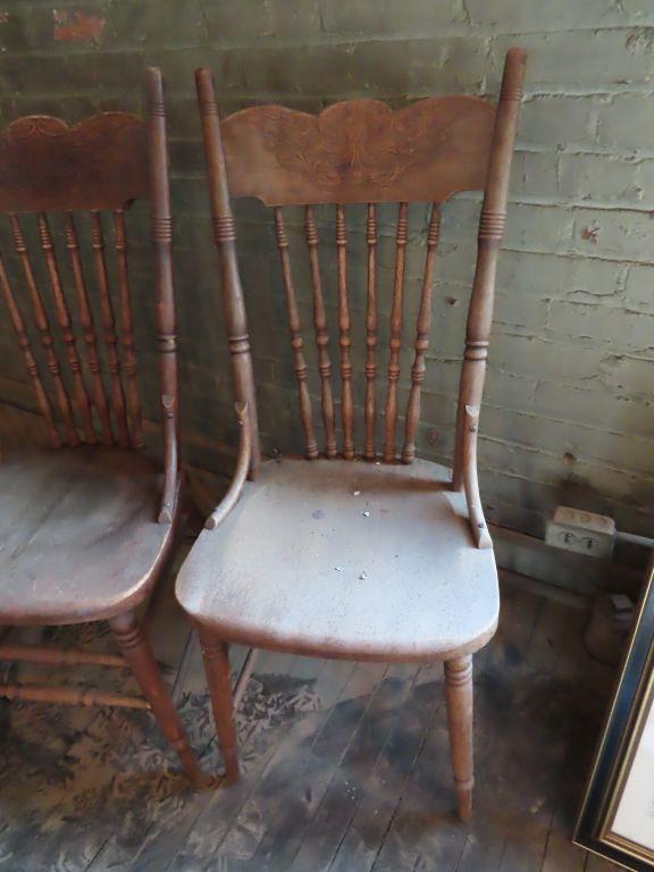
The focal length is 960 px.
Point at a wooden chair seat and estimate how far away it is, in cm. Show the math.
Position in the image: (345, 566)
Edges: (189, 559), (495, 570)
Apparent size = sqrt((495 - 189)^2 + (570 - 559)^2) = 306 px
True size: about 36.9 cm
Depth = focal length * true size / apparent size = 960 * 36.9 / 306 = 115.8 cm
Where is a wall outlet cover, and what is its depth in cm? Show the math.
Position in the image: (581, 531)
Edges: (547, 523), (614, 541)
Apparent size = sqrt((614 - 547)^2 + (541 - 523)^2) = 69 px
True size: about 10.3 cm
Depth = focal length * true size / apparent size = 960 * 10.3 / 69 = 143.3 cm
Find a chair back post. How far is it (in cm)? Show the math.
Position in the image: (164, 285)
Edges: (153, 67), (170, 520)
Apparent size = sqrt((170 - 153)^2 + (520 - 67)^2) = 453 px
True size: about 58.2 cm
Depth = focal length * true size / apparent size = 960 * 58.2 / 453 = 123.3 cm
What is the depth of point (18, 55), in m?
1.458
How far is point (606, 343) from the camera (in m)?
1.301
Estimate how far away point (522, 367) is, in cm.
137.2
